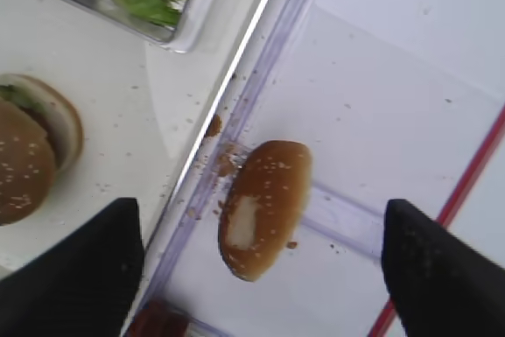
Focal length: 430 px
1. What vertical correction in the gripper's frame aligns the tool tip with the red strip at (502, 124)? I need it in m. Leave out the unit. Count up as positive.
-0.043
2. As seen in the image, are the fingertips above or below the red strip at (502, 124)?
below
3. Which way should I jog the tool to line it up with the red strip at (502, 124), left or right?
right
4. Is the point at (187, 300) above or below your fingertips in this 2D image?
below
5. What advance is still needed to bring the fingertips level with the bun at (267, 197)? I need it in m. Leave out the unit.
0.105
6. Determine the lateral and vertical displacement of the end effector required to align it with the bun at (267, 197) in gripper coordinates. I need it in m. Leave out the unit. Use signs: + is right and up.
[0.003, -0.056]
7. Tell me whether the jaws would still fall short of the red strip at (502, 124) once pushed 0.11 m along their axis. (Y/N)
Y
